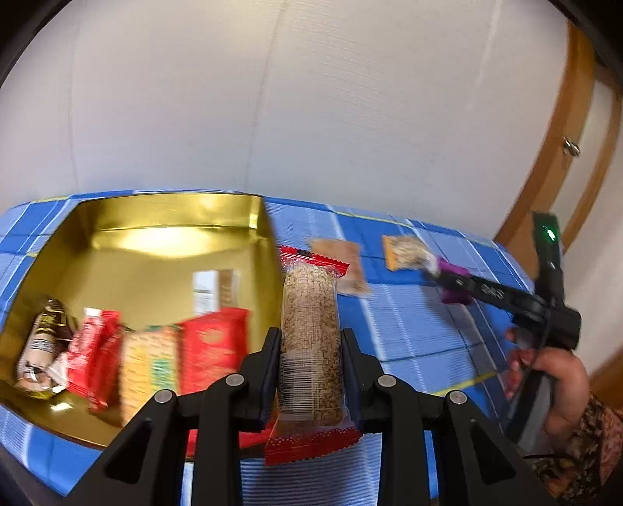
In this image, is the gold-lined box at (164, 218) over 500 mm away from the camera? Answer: Nope.
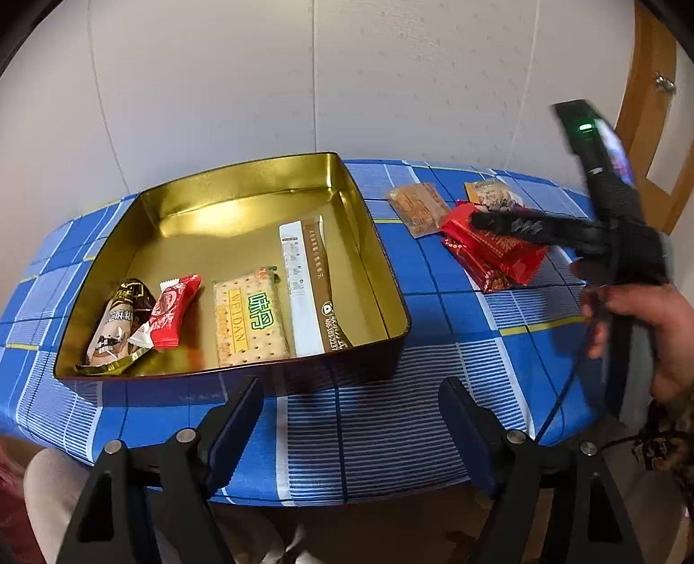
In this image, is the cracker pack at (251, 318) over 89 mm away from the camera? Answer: Yep.
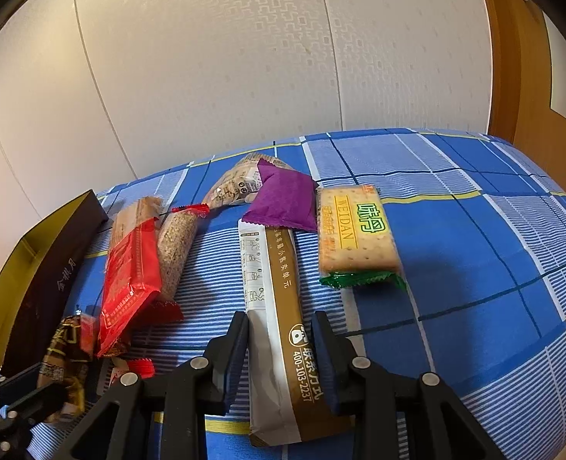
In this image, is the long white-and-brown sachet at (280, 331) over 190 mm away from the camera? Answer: Nope.
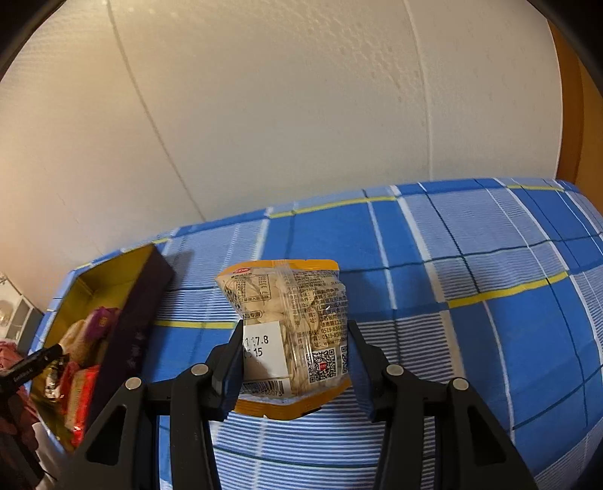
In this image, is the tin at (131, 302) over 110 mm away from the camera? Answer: Yep.
